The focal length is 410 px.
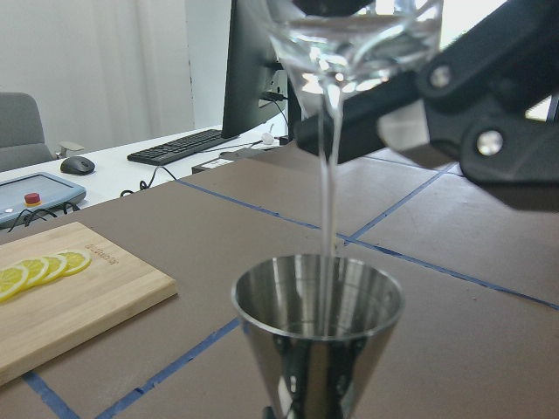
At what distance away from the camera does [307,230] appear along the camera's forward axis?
0.606m

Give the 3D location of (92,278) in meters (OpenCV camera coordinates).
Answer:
(-0.210, 0.074, 0.454)

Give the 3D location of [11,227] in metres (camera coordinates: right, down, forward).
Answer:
(-0.513, 0.030, 0.774)

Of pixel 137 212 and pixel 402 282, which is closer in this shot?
pixel 402 282

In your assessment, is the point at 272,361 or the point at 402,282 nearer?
the point at 272,361

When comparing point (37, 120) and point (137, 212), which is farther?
point (37, 120)

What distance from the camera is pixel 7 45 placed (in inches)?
84.45

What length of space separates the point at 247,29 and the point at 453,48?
35.31 inches

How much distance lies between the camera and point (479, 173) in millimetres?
109

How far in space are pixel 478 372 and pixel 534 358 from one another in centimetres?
6.1

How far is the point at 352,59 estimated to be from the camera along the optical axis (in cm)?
14.4

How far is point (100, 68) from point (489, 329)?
108.10 inches

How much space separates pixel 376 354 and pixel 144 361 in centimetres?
30.2

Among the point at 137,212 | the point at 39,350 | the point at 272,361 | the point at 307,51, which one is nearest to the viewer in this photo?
the point at 272,361

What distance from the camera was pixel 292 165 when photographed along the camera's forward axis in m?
0.911

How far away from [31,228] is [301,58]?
0.596 m

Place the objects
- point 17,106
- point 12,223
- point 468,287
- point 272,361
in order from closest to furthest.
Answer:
point 272,361 < point 468,287 < point 12,223 < point 17,106

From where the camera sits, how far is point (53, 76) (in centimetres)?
236.9

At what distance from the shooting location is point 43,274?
0.443 metres

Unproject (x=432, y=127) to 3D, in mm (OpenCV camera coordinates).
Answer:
(49, -27, 129)

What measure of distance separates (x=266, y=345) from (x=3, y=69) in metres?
2.649

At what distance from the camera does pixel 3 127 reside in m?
1.850

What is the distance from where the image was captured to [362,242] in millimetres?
576
